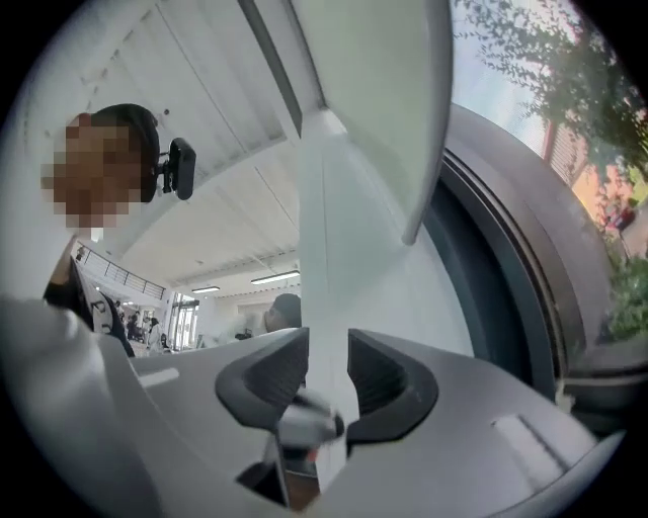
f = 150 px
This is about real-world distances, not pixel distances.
The straight-line distance between point (234,246) and point (284,240) is 3 feet.
Point (243,220) and point (249,263) sit about 5 feet from each other.
The Euclidean distance from point (207,234) to point (282,257) measures 5 feet.
The range from the camera to point (272,253) is 10 feet.
The distance from the camera to point (207,234) is 7 feet.
Relative to the camera, point (284,240) is deeper than point (243,220) by 2 feet.
The distance between the camera and point (249,263) comes out to 11 feet.
